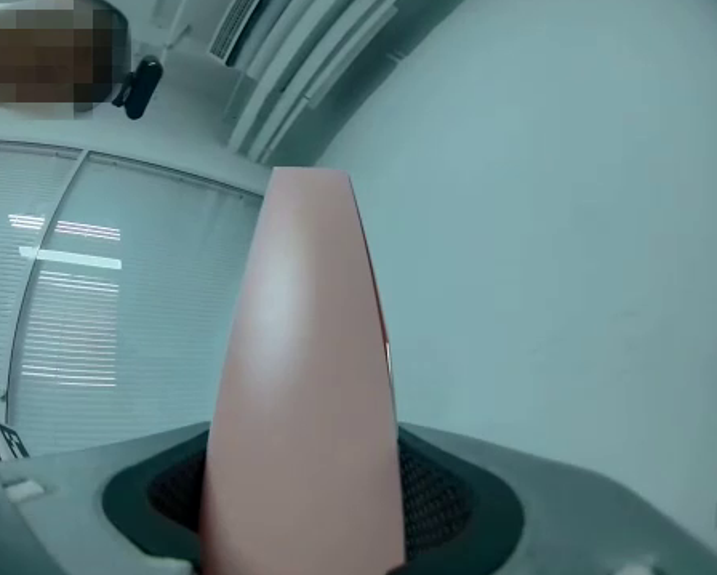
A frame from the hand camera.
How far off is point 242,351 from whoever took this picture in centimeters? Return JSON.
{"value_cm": 8.7}
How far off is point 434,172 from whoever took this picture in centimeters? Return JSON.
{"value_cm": 96.0}
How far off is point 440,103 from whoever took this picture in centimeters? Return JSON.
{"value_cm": 96.5}
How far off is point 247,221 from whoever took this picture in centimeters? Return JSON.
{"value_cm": 122.2}
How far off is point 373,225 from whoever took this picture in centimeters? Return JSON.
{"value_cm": 114.8}
